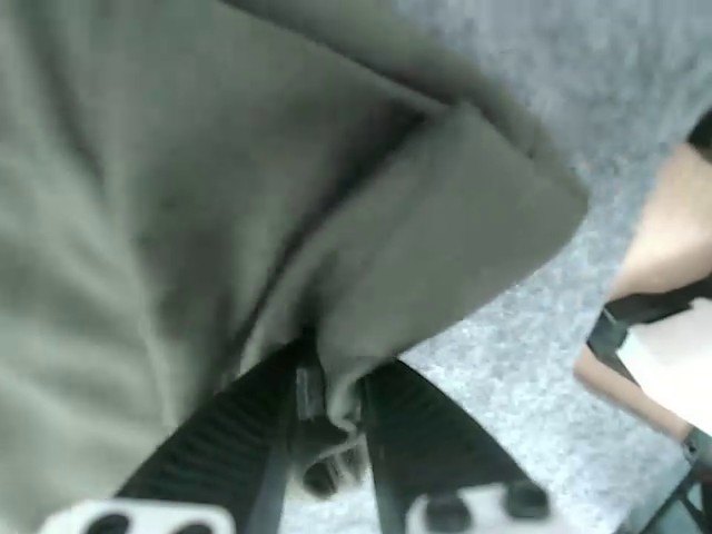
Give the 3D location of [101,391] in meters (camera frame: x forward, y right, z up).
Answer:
(0.124, -0.062, -0.030)

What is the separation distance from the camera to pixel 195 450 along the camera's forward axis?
0.297 ft

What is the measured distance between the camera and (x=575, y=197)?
101 millimetres

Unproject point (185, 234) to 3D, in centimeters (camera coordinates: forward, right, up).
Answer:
(10.3, -3.4, 0.7)

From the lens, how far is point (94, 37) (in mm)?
82

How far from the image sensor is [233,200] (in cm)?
9.9

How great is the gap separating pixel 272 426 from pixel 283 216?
41 mm

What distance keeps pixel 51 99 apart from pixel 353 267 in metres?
0.063

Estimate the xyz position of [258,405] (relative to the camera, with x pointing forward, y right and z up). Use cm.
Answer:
(10.3, -1.9, -2.8)

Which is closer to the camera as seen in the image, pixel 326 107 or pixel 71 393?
pixel 326 107

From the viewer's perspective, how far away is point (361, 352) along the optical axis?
11.7cm

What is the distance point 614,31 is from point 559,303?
0.059m

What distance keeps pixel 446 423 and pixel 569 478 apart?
0.094 m

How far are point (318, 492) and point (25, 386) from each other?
0.271ft

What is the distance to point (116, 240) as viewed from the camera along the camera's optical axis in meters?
0.102

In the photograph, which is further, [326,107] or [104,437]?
[104,437]

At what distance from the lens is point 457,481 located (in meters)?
0.084

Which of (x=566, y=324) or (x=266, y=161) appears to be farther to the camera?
(x=566, y=324)

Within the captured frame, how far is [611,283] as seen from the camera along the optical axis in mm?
116

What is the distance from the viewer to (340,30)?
0.269ft

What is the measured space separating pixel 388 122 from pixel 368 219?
20 mm
